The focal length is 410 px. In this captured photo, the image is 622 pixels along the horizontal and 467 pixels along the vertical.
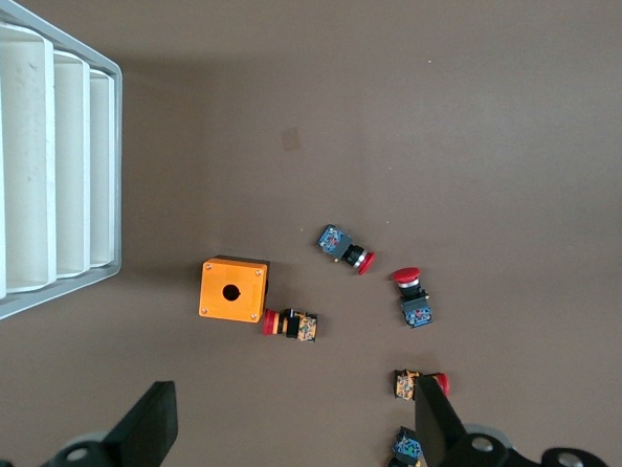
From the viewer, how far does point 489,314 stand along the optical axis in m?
0.577

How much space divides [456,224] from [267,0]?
0.399m

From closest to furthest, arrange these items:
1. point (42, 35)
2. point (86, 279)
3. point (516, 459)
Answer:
1. point (516, 459)
2. point (42, 35)
3. point (86, 279)

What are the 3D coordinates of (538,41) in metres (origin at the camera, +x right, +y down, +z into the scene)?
(0.309, -0.260, 0.536)

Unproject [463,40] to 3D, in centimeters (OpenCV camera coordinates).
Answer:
(20.6, -26.1, 54.0)

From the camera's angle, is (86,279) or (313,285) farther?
(313,285)

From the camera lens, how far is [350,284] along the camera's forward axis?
58.0 centimetres

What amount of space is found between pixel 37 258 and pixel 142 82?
0.897ft

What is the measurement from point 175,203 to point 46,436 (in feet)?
1.334

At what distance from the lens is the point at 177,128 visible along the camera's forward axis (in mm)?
566

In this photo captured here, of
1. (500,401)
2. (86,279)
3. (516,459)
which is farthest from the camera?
(500,401)

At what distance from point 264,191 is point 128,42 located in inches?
10.72

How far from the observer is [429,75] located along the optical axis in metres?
0.546

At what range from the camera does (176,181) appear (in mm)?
574

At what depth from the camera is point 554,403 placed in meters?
0.588

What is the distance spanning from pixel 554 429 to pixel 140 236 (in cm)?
67.4

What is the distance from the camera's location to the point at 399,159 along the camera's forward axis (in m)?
0.560

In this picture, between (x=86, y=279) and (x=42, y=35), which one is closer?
(x=42, y=35)

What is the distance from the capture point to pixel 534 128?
54.8 centimetres

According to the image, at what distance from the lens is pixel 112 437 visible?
117 mm

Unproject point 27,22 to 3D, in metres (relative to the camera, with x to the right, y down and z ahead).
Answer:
(-0.268, -0.199, 0.391)

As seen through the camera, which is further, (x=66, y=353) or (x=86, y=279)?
(x=66, y=353)

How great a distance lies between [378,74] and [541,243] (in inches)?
13.02
